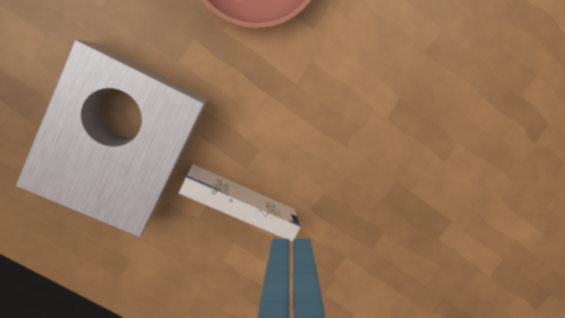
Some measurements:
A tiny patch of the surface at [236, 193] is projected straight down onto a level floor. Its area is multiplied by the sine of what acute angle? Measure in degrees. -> 0 deg
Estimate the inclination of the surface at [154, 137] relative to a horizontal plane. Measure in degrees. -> 0 deg
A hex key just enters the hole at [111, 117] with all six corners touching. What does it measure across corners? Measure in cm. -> 4.5 cm
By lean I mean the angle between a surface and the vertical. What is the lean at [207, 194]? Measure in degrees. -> 90 deg
